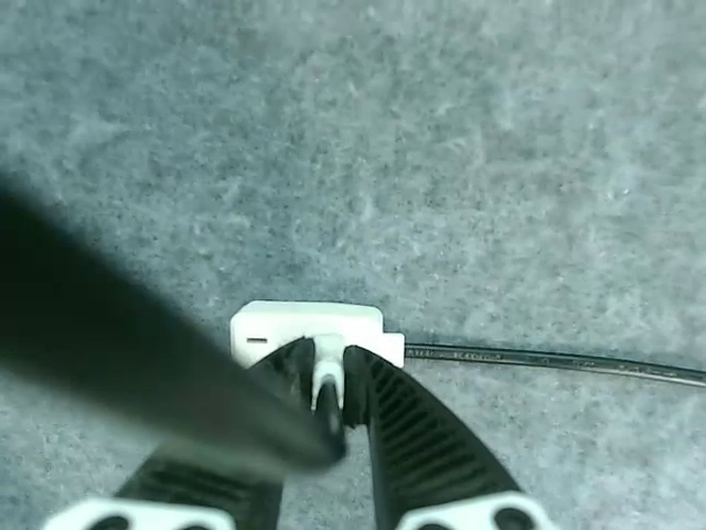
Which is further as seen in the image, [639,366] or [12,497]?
[12,497]

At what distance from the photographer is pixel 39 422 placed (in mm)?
191

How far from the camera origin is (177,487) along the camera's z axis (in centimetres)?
8.0

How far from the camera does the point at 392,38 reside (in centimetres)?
14.6

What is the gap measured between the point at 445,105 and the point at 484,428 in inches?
4.28

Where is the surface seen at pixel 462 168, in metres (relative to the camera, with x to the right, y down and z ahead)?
(0.030, -0.030, 0.153)

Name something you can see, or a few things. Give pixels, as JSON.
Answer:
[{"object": "white socket", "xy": [309, 325]}, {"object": "small white plug", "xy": [329, 363]}, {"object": "black cable", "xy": [528, 354]}]

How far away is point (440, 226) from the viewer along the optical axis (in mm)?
158

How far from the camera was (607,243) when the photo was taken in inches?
6.08

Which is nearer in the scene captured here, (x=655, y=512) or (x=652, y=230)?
(x=652, y=230)

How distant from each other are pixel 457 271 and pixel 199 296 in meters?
0.09

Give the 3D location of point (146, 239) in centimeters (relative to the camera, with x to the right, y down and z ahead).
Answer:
(-7.4, -0.9, 16.8)

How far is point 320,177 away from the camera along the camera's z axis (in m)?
0.16

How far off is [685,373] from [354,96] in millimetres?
138

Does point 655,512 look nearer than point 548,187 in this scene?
No

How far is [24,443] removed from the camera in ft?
0.64

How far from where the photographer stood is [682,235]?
15.2 cm
